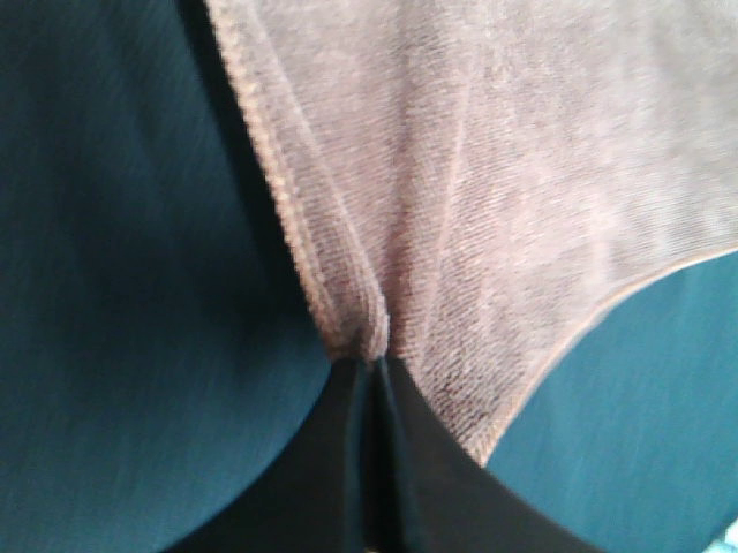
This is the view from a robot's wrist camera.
[request] Relative to the camera, is the surface at (629, 369) nearer than the surface at (315, 411)? Reply YES or NO.
[reply] NO
[request] What's the distance to the surface at (457, 107) from the camera position?
[reply] 0.168 metres
[request] The surface at (165, 256) is how far from the camera?
[reply] 0.123 metres
[request] hey which is further back, the surface at (626, 453) or the surface at (136, 361)
[reply] The surface at (626, 453)
[request] Depth reading at the surface at (322, 167)?
[reply] 0.141 metres
[request] What is the Euclidean distance between the surface at (165, 256) and the surface at (457, 107)?
[reply] 0.094 metres
